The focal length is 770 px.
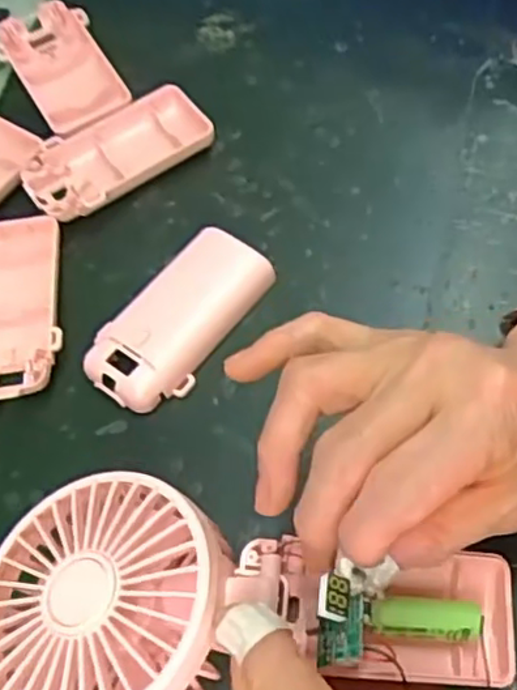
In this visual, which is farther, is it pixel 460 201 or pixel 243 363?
pixel 460 201

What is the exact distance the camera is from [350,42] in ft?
1.484

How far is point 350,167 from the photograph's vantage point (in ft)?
1.329

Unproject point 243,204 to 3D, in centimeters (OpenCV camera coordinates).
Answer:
(-0.7, -7.1, 40.6)

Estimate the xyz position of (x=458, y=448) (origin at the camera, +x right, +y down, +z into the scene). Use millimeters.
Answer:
(57, 30, 214)

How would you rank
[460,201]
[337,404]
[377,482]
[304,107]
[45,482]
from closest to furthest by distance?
[377,482] < [337,404] < [45,482] < [460,201] < [304,107]

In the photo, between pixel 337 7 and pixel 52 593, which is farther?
pixel 337 7

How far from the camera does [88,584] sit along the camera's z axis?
0.849 feet

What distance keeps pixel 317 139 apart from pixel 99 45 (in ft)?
0.455

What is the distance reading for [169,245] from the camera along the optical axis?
15.66 inches

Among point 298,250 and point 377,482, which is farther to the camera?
point 298,250

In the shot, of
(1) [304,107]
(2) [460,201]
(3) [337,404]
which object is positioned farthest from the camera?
(1) [304,107]

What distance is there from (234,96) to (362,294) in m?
0.150

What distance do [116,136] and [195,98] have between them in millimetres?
52

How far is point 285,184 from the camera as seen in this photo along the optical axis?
15.98 inches

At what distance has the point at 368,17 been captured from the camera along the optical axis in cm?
45.9

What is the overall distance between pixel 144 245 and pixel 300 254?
0.261 feet

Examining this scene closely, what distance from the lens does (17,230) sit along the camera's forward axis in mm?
403

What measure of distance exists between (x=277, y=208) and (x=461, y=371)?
197 mm

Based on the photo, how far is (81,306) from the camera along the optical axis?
1.268ft

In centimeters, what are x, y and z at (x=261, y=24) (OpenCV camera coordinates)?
(0.3, -18.7, 47.0)

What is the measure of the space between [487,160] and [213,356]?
0.572 ft

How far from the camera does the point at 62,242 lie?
40.4 cm
